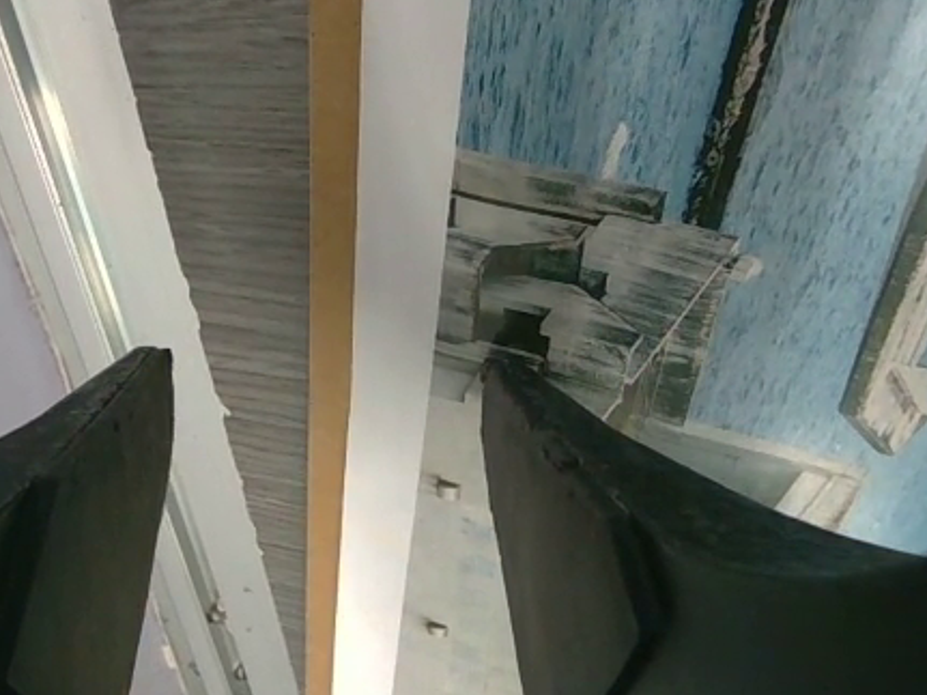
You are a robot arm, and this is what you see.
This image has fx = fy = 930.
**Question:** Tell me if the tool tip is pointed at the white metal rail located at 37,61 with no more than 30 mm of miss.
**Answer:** No.

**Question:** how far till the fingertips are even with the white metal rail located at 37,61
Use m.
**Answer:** 0.060 m.

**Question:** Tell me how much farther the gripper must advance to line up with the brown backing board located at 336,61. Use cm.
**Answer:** 2.0 cm.

